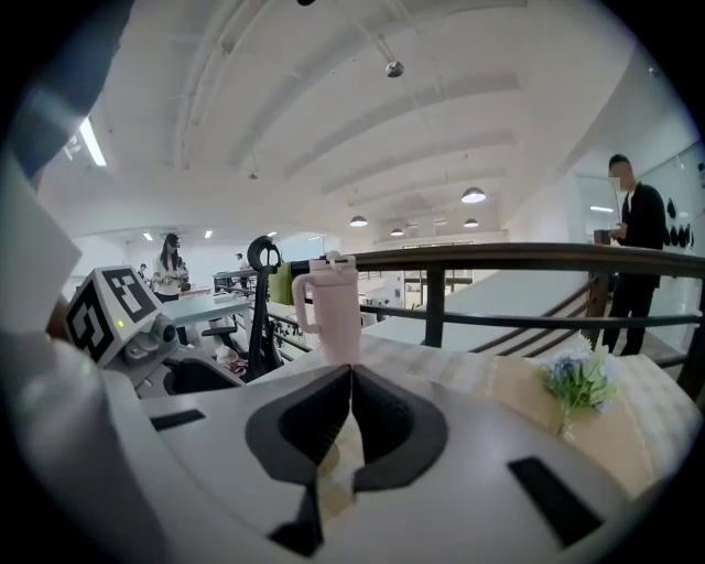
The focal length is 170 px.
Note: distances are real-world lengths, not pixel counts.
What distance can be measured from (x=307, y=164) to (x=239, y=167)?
5.578ft

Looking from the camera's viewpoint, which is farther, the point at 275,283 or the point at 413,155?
the point at 413,155

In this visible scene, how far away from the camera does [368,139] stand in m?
2.941

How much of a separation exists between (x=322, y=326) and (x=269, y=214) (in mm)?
5625

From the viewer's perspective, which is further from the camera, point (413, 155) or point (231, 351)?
point (413, 155)

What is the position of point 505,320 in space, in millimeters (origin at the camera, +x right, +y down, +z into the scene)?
(461, 113, 400)

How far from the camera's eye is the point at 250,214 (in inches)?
173.90

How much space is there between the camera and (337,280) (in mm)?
274

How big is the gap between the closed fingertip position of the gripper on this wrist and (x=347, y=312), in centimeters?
18.6

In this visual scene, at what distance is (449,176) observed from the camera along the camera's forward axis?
4.042 m

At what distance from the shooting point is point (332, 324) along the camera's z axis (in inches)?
11.43

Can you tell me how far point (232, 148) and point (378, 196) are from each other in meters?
4.457

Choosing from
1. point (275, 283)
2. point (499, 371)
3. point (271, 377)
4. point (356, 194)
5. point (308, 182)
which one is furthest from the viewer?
point (356, 194)

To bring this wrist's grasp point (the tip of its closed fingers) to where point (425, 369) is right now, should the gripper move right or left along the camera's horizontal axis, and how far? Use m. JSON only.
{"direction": "right", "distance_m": 0.168}

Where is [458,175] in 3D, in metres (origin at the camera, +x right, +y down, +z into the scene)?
(3.062, -3.190, 3.913)

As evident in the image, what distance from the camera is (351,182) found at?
4.495 metres

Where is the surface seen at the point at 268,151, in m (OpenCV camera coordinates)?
(-1.939, -2.949, 2.862)

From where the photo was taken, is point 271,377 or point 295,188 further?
point 295,188

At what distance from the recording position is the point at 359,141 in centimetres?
300.9

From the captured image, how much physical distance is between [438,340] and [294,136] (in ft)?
13.563

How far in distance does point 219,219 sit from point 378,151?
16.356 ft

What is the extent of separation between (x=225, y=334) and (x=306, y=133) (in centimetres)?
379.3

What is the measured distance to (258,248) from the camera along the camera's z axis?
67.8 cm

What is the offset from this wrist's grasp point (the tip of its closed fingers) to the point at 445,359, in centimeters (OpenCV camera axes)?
(23.1, 13.6, 25.3)

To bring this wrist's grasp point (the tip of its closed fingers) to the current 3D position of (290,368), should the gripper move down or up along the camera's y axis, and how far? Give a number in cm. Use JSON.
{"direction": "down", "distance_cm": 16.8}

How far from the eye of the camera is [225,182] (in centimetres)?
329.8

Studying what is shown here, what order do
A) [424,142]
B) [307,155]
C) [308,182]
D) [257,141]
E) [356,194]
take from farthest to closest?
1. [356,194]
2. [308,182]
3. [307,155]
4. [424,142]
5. [257,141]
